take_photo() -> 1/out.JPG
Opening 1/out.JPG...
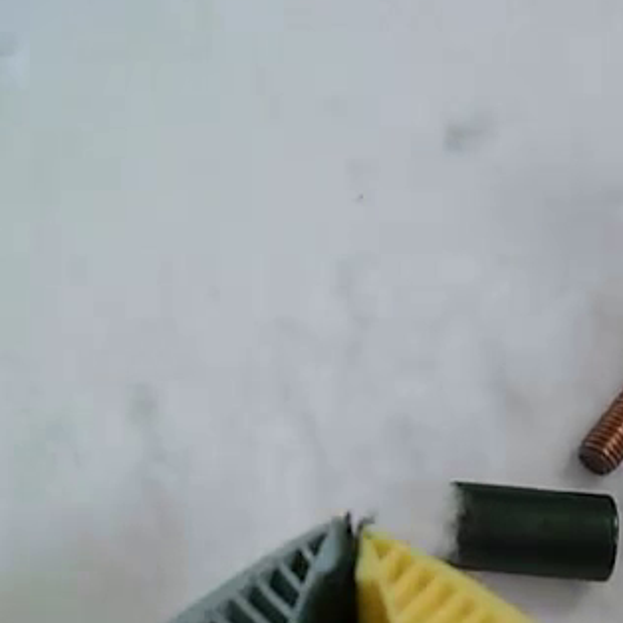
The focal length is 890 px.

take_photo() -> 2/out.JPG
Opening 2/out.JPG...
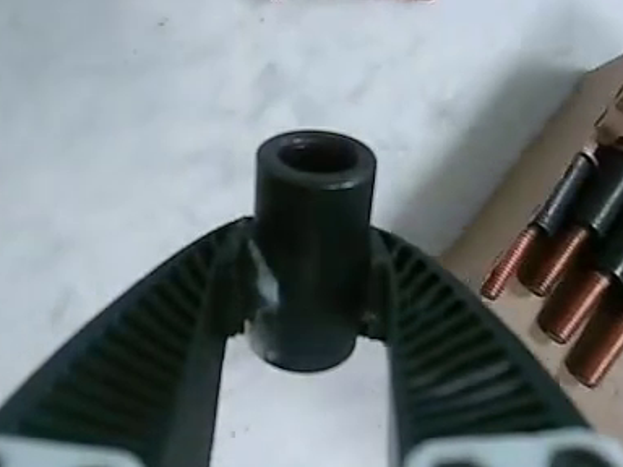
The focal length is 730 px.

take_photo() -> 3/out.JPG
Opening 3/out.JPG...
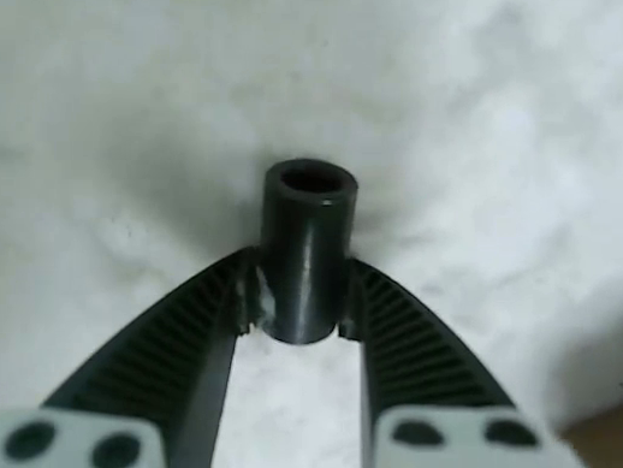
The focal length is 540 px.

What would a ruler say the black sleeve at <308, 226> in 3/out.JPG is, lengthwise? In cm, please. About 3.8 centimeters.
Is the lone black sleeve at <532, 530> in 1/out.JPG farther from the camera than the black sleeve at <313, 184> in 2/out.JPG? Yes.
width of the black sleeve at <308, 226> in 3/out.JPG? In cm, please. About 1.7 centimeters.
